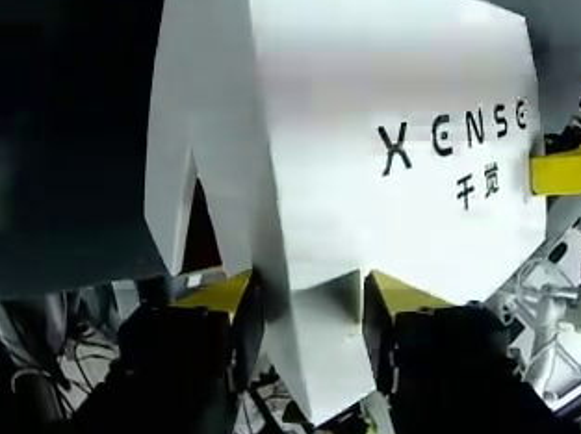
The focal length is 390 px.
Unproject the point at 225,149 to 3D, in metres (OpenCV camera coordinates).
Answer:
(-0.019, -0.020, 0.114)

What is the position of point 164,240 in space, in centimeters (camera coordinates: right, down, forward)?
(-5.5, 1.2, 16.8)

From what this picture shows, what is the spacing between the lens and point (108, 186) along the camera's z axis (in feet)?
0.56

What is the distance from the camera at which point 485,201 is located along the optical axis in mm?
158

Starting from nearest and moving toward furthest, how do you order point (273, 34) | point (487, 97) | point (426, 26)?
point (273, 34)
point (426, 26)
point (487, 97)

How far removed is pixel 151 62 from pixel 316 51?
0.08 metres

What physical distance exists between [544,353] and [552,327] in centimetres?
10.3

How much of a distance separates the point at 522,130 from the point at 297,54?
14.3cm

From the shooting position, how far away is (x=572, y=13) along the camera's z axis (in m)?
0.30

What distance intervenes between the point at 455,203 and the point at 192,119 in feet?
0.34

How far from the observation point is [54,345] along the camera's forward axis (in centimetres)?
93.4

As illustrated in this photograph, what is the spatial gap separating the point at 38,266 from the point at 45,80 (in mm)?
110

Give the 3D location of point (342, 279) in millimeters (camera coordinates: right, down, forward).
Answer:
(16, 19, 119)

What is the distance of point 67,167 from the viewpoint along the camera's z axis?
153 millimetres

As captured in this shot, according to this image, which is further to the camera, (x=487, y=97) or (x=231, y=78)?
(x=487, y=97)

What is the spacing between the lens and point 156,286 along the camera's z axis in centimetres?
112.4

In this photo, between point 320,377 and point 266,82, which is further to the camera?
point 320,377

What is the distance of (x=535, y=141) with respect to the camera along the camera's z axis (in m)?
0.19

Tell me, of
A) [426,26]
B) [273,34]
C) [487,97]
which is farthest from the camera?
[487,97]

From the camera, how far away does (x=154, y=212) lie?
172 millimetres

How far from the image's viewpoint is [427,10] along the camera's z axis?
0.389 feet

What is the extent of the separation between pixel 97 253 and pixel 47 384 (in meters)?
1.35

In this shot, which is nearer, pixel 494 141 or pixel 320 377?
pixel 320 377
